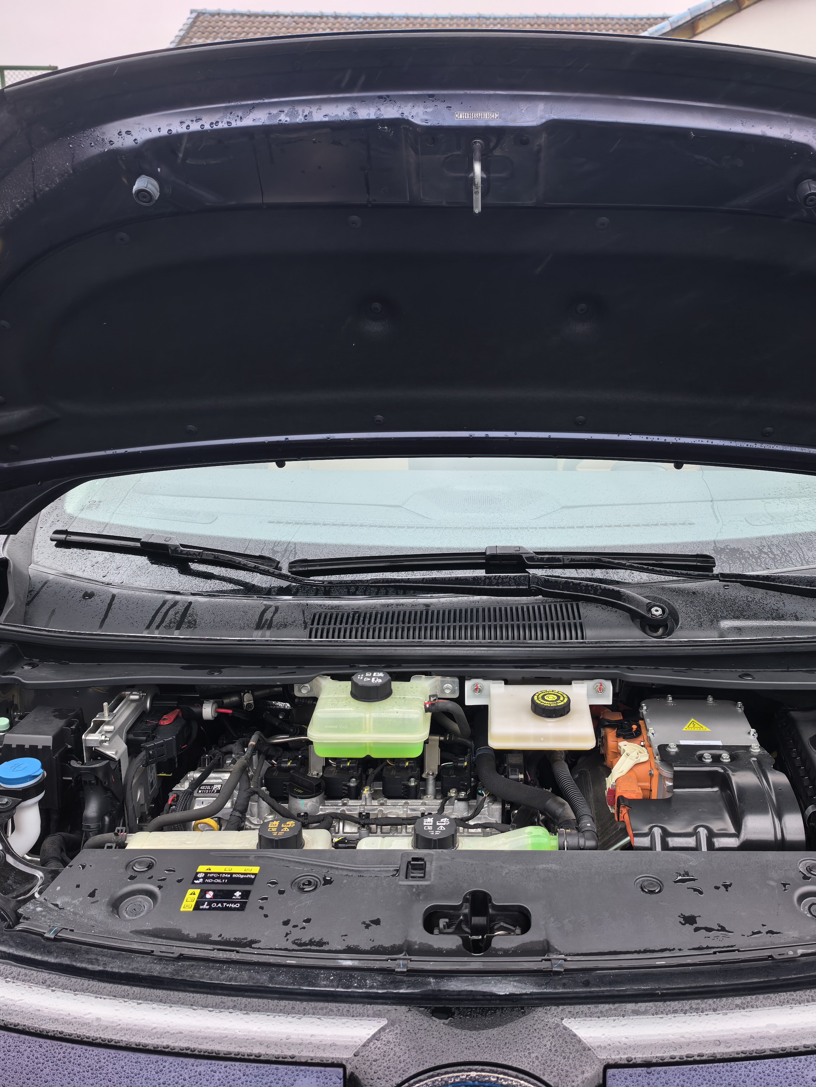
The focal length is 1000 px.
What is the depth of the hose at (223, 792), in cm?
120.0
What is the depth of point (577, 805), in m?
1.14
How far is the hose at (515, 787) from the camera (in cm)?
121.0
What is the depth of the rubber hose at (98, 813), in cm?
120.0
